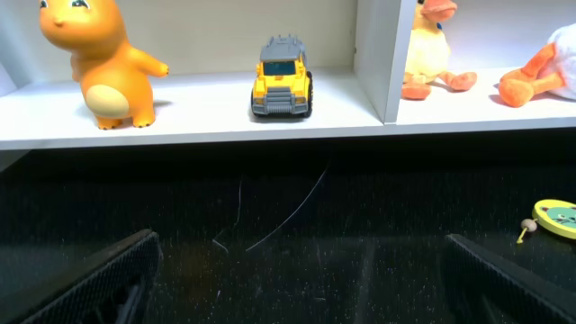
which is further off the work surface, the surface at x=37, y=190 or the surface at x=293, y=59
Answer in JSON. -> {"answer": "surface at x=293, y=59"}
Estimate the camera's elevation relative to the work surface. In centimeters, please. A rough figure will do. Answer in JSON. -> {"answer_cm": 23}
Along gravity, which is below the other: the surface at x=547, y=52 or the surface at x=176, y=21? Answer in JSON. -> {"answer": "surface at x=547, y=52"}
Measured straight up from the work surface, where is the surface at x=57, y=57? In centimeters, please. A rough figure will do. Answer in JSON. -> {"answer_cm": 14}
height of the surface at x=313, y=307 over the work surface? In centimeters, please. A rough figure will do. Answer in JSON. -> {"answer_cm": 0}
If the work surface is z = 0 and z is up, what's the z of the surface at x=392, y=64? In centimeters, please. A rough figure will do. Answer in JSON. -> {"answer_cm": 16}
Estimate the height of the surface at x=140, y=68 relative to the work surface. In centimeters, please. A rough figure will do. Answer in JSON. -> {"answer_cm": 15}
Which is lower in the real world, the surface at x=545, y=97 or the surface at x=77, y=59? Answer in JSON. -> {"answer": "surface at x=545, y=97"}
